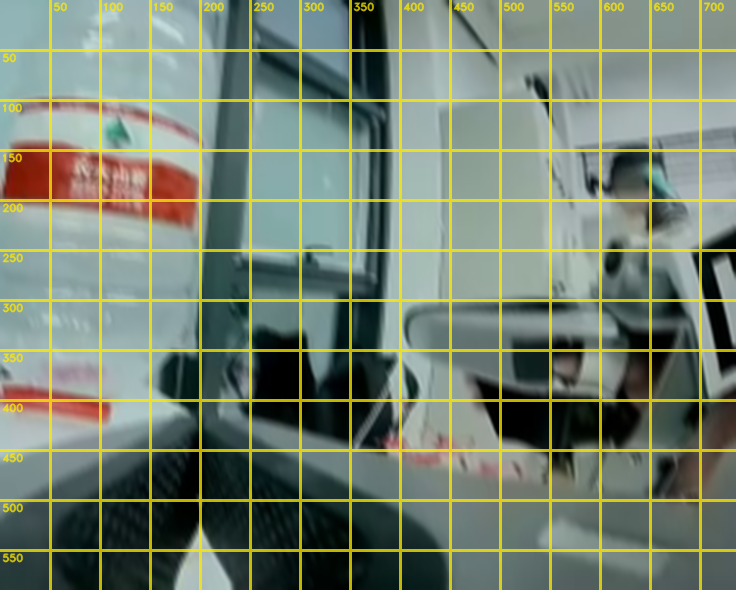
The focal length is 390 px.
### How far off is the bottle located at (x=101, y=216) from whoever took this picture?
0.25 m

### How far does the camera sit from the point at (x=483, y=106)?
1.61 m

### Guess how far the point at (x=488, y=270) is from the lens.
1.59 m

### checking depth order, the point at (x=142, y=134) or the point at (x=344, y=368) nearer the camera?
the point at (x=142, y=134)

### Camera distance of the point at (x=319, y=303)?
1.75 m

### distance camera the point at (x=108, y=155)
0.25 m

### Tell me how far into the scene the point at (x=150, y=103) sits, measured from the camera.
0.27 m

